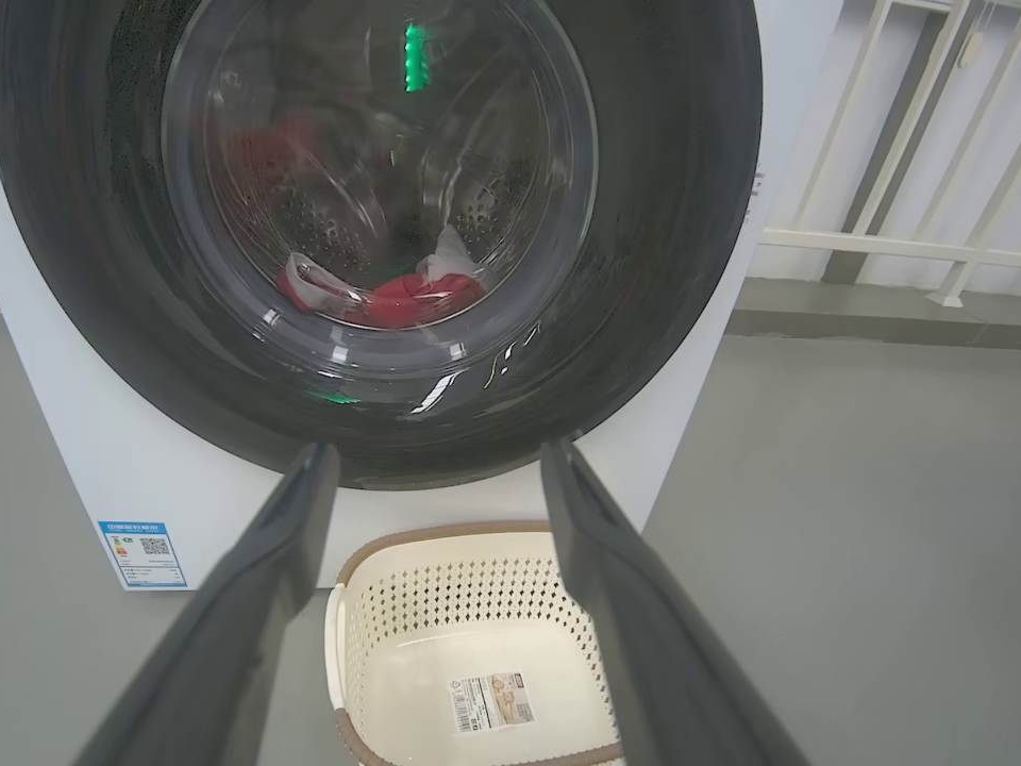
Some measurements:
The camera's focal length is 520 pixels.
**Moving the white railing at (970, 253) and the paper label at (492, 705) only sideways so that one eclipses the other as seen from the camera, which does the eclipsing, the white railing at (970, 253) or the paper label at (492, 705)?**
the paper label

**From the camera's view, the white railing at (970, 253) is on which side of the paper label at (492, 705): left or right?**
right

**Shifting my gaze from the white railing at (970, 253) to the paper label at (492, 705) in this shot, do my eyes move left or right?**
left

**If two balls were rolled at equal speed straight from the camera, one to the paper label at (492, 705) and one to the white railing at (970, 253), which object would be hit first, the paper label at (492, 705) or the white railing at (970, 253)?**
the paper label

